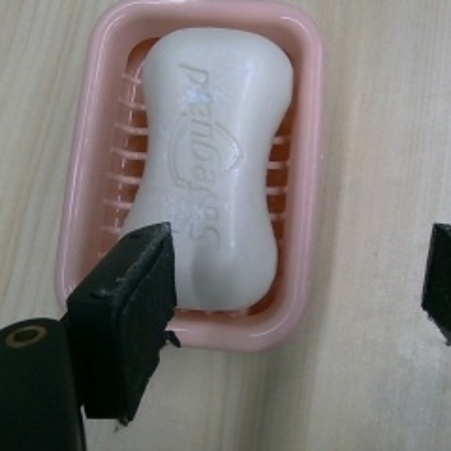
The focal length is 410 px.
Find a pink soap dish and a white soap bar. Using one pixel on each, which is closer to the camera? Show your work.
Pink soap dish: at (108, 151), depth ~ 15.0 cm
White soap bar: at (217, 70), depth ~ 12.8 cm
Compare the depths: 12.8 < 15.0
Closer to the camera: white soap bar
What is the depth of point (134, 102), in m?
0.158
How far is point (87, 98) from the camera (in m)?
0.145
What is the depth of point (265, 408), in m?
0.158
